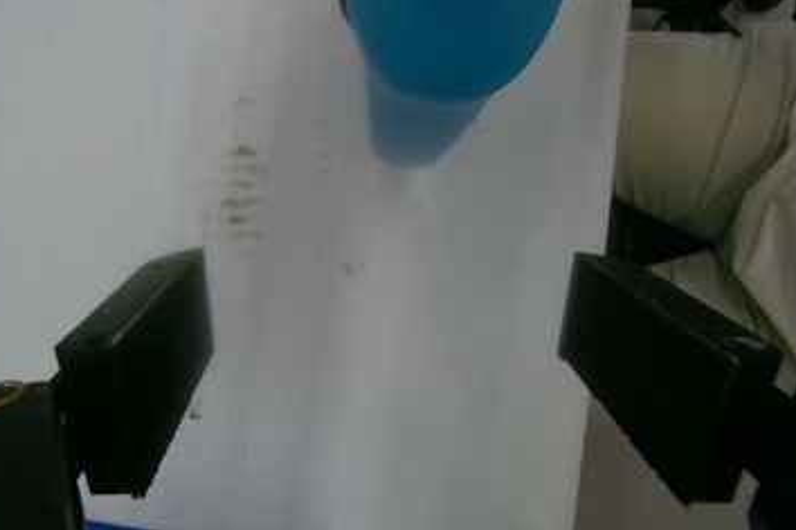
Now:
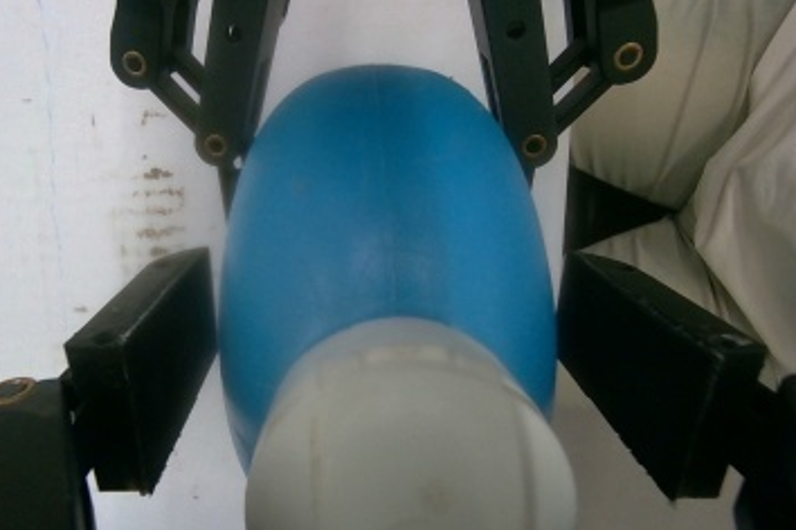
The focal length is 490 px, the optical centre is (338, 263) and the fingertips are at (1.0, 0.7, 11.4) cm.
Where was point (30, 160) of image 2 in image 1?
[136, 133]
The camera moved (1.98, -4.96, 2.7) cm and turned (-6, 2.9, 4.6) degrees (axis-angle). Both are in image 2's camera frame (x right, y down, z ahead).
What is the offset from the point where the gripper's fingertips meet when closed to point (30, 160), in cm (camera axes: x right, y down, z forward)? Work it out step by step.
Match in image 1: (136, 133)
Lens distortion: small
With the camera's turn undone = (136, 133) rotated by (6, -2.9, -4.6) degrees = (86, 91)
Shift in y = 91 - 160 = -69 px
Pixels from centre = 91 - 263 = -172 px
Depth = (focal length × move down - pixels from centre × move ahead) / shift = (490 × (-4.96) - (-172) × 2.7) / (-69) = (-2430.4 - (-464.4)) / (-69) = -1966 / (-69) = 28.5 cm
Right of the camera ≈ -18.1 cm
Down from the camera ≈ -6.1 cm
Offset = (right, down, depth) - fingertips = (-18.1, -6.1, 28.5) - (1.0, 0.7, 11.4) = (-19.1, -6.8, 17.1) cm
Between the fingers? no
